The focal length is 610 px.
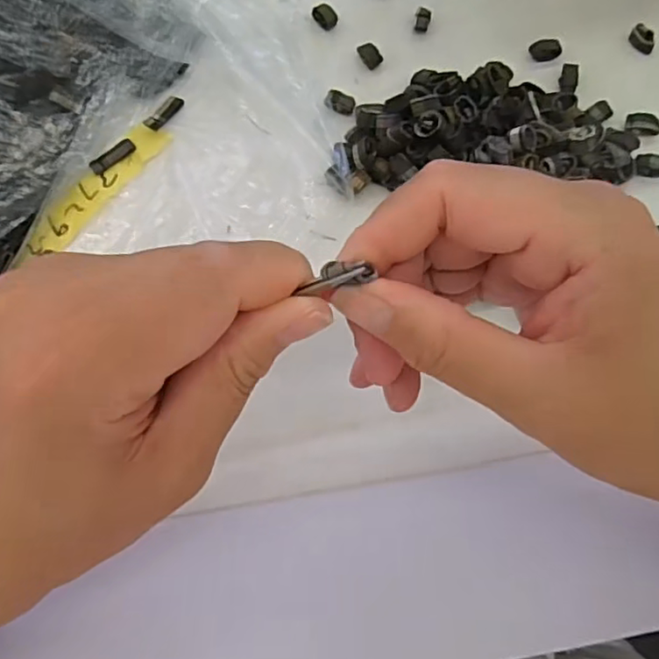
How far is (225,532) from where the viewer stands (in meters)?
0.293

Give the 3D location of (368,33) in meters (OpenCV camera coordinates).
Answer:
(0.025, -0.193, 0.384)

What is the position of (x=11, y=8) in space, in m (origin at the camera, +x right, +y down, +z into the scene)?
(-0.169, -0.171, 0.307)

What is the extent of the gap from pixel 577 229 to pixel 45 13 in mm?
303

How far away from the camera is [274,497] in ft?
0.979

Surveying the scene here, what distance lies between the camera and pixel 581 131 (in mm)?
327

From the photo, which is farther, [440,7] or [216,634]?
[440,7]

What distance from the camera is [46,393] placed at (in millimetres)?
145

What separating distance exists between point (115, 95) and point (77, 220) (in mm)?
75

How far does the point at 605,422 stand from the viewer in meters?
0.174

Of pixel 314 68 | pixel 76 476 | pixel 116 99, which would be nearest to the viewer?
pixel 76 476

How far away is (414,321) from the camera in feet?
0.585

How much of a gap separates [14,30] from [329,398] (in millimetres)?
254

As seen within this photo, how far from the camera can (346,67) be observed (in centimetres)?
37.6

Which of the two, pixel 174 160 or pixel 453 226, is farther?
pixel 174 160

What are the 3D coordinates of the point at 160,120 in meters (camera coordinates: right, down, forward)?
(-0.104, -0.128, 0.363)

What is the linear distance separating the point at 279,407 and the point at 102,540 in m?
0.122

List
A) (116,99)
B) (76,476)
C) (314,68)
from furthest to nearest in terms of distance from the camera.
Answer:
(314,68) > (116,99) > (76,476)

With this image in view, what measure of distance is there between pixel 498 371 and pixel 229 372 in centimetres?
7.7

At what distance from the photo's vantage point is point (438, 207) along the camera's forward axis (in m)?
0.174

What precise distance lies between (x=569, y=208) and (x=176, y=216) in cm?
22.8

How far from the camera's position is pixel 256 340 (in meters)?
0.179

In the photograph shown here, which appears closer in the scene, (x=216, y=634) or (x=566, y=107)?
(x=216, y=634)
